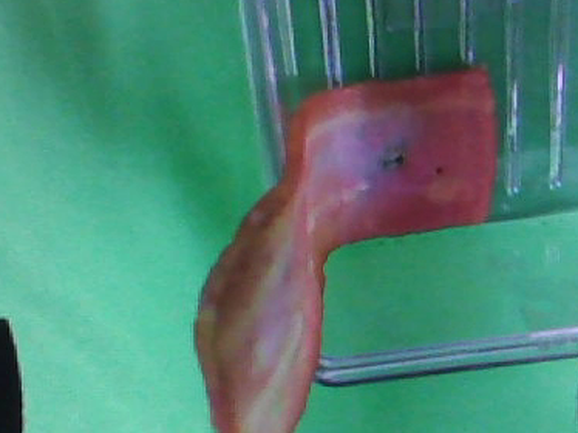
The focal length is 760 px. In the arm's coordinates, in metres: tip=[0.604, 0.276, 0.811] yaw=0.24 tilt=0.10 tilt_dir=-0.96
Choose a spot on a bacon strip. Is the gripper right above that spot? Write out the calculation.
Bacon strip: pixel (343, 234)
Going straight down, the gripper lands at: (295, 315)
Error right in the image ≈ 0.015 m
Error up in the image ≈ -0.018 m (as if seen from straight overhead; perspective puts the point's pixel above the landing spot)
Image right, in the arm's axes = (cos(yaw), sin(yaw)) = (cos(0.24), sin(0.24)) = (0.971, 0.238)
Image up, in the arm's axes = (-sin(yaw), cos(yaw)) = (-0.238, 0.971)
Move = error right × image right + error up × image up = 0.015 × (0.971, 0.238) + (-0.018) × (-0.238, 0.971) = (0.019, -0.014) m
New position = tip + move = (0.604, 0.276) + (0.019, -0.014) = (0.623, 0.262) m
Distance to move = √(0.019² + (-0.014)²) = 0.024 m
Lined up (within 0.02 m)? 0.024 ≥ 0.02, so no
